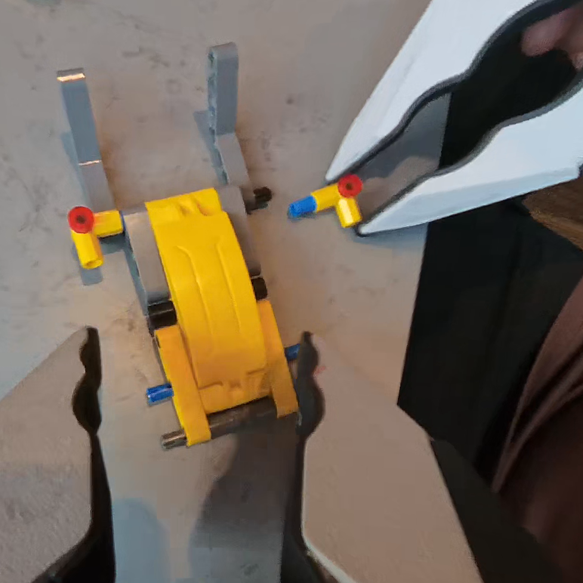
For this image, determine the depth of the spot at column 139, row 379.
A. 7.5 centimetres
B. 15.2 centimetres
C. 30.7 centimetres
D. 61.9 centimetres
B.
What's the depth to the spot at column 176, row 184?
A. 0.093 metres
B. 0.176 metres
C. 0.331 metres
B.
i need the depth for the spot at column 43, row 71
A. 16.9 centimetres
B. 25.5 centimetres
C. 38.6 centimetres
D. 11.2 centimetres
A.
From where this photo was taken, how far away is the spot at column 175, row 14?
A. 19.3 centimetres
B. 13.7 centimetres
A.
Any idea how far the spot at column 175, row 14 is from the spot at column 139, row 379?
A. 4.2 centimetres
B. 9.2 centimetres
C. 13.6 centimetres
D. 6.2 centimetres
C.
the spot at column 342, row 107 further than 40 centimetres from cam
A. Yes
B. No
B.
